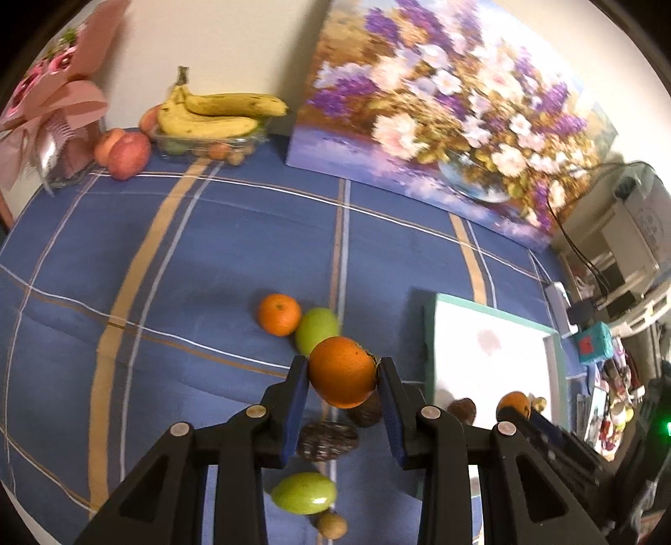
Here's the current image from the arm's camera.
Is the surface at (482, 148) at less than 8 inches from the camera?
Nope

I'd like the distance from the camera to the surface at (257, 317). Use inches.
The camera is 9.3 inches from the surface at (257, 317).

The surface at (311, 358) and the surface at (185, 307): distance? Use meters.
Around 0.174 meters.

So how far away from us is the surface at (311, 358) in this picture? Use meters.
It's roughly 0.111 meters from the lens.

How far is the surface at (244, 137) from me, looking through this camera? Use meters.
0.295 meters or so.

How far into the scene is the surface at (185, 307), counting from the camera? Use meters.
Depth: 0.218 meters.

